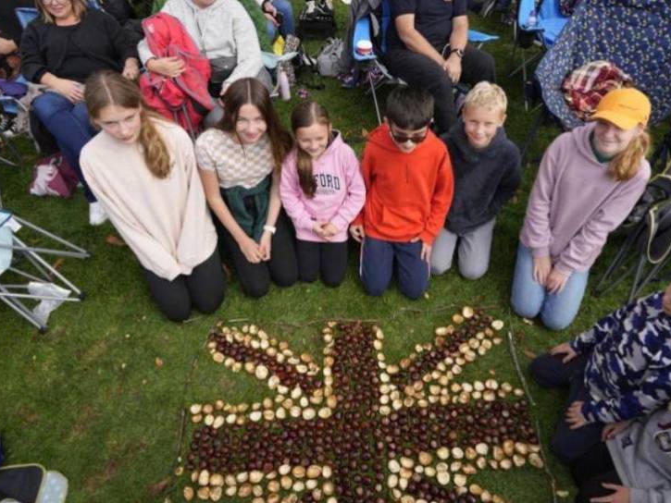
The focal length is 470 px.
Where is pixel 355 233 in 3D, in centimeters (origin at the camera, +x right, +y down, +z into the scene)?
(15, -13, 345)

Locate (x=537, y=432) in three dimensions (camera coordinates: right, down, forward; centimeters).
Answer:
(122, 109, 276)

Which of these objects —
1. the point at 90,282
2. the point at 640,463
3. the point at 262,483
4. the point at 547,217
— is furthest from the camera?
the point at 90,282

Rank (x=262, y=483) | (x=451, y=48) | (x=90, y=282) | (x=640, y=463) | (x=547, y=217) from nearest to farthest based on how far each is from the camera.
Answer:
(x=640, y=463) → (x=262, y=483) → (x=547, y=217) → (x=90, y=282) → (x=451, y=48)

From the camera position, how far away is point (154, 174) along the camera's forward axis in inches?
117

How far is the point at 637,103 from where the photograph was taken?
2512 millimetres

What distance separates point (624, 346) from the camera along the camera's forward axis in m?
2.20

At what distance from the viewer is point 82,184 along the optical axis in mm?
4220

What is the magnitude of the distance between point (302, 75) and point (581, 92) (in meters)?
3.21

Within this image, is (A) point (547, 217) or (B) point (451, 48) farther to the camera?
(B) point (451, 48)

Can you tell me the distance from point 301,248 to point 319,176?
2.00ft

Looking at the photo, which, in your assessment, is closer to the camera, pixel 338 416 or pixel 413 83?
pixel 338 416

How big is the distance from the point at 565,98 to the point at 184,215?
330 centimetres

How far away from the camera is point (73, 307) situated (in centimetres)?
359

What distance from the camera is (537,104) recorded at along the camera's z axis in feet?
16.5

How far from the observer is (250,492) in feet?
8.59

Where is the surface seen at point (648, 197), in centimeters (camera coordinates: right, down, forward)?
(205, -36, 296)

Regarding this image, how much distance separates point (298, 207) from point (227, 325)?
99 centimetres

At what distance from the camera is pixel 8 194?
4.55 meters

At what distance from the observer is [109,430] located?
2954mm

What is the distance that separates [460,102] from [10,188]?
4.33 m

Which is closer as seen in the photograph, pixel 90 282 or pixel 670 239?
pixel 670 239

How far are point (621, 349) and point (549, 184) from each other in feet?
4.09
